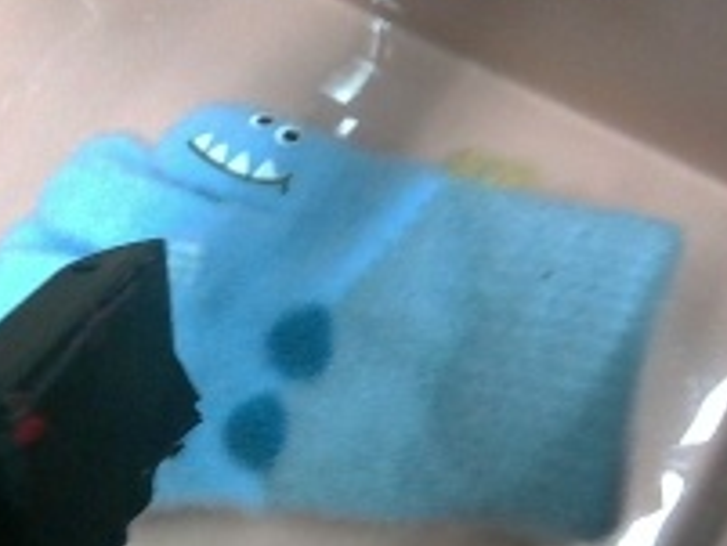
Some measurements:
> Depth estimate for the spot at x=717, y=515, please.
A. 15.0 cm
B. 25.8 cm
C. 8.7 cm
A
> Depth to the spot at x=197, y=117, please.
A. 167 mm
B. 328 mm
A
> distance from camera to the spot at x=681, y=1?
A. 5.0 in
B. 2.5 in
A
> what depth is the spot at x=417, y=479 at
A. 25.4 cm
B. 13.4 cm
B
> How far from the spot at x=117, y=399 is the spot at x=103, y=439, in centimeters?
0.5 cm.
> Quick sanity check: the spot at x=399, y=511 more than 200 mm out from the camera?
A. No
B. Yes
A
